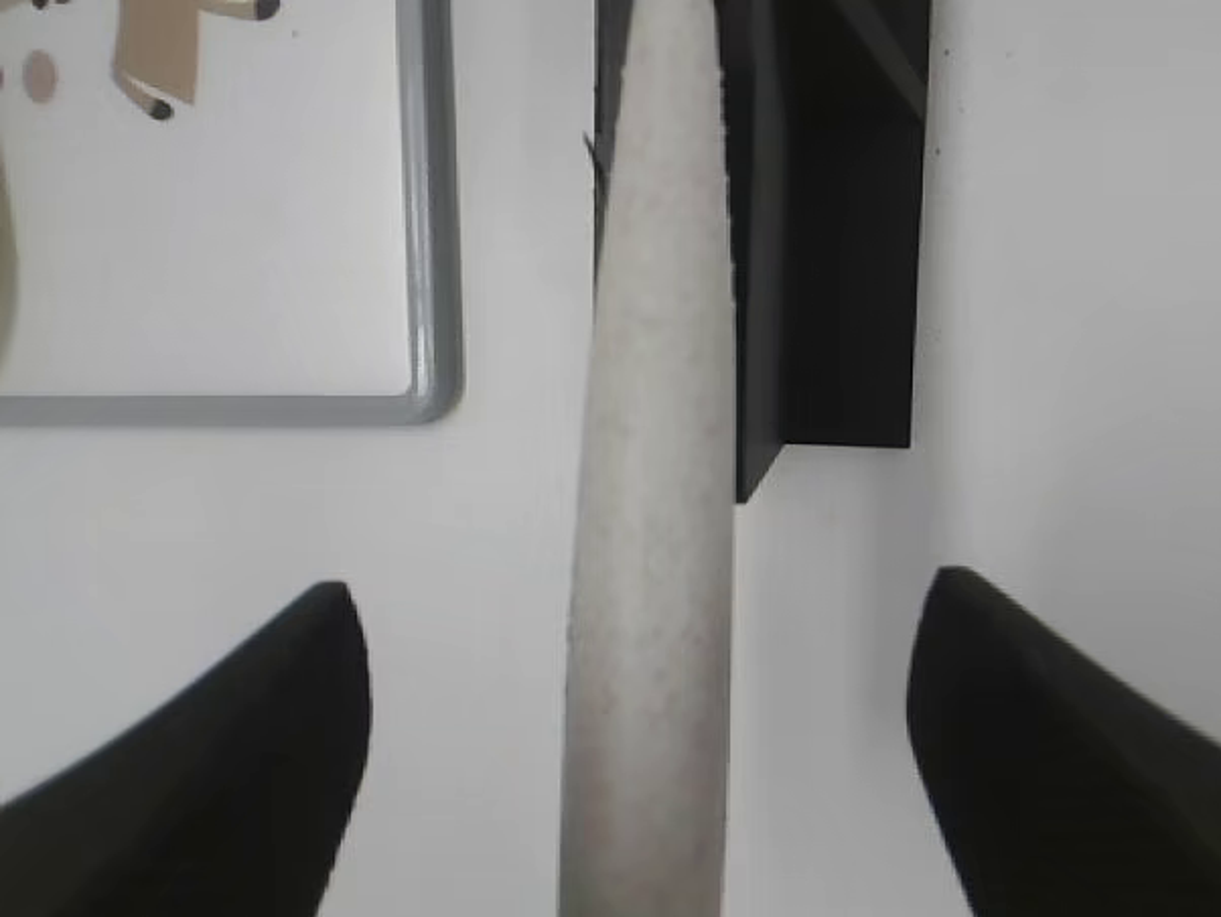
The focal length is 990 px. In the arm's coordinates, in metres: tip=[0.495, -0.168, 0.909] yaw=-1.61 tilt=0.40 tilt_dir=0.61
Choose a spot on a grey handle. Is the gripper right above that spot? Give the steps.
Grey handle: pixel (654, 506)
Where the gripper would land: (643, 658)
Error right in the image: about 0.003 m
Error up in the image: about 0.020 m
Image right, in the arm's axes = (cos(yaw), sin(yaw)) = (cos(-1.61), sin(-1.61)) = (-0.039, -0.999)
Image up, in the arm's axes = (-sin(yaw), cos(yaw)) = (0.999, -0.039)
Move = error right * image right + error up * image up = 0.003 * (-0.039, -0.999) + 0.020 * (0.999, -0.039) = (0.020, -0.004) m
New position = tip + move = (0.495, -0.168) + (0.020, -0.004) = (0.515, -0.172) m
Length of the move = sqrt(0.020^2 + (-0.004)^2) = 0.02040 m
Lined up (within 0.02 m)? 0.02040 >= 0.02, so no
